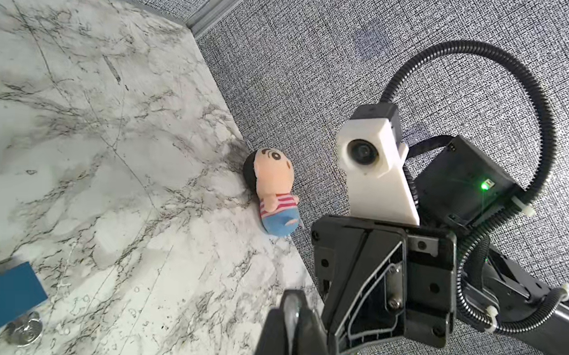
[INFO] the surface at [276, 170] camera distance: 599 mm
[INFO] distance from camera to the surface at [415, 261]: 215 mm
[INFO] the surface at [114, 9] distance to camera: 502 mm
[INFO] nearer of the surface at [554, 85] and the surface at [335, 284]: The surface at [335, 284]
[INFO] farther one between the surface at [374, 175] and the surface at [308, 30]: The surface at [308, 30]
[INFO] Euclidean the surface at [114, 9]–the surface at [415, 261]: 578 mm
